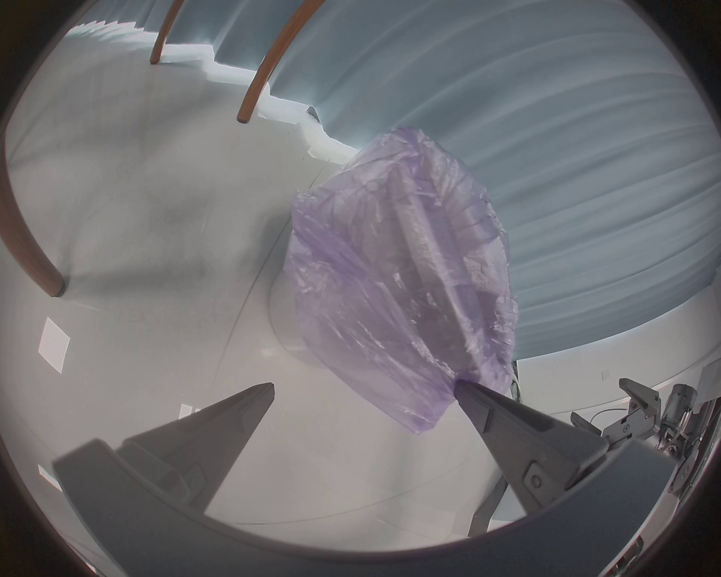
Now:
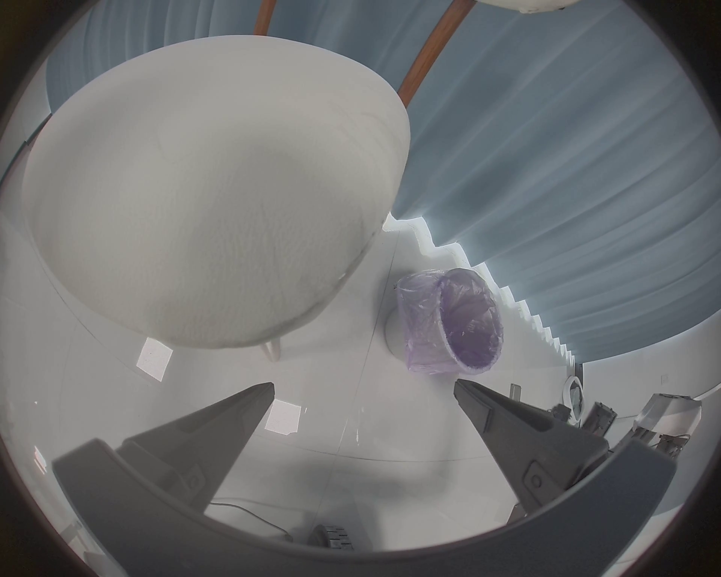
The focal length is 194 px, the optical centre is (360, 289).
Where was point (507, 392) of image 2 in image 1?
hidden
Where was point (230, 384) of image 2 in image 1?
out of view
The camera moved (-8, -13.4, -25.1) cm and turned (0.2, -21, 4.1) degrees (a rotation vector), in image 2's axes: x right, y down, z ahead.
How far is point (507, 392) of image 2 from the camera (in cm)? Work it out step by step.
Same point in image 1: hidden, so can't triangulate
Estimated depth ≈ 69.4 cm
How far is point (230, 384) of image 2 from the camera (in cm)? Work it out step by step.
Same point in image 1: out of view, so can't triangulate
Estimated depth ≈ 41.6 cm
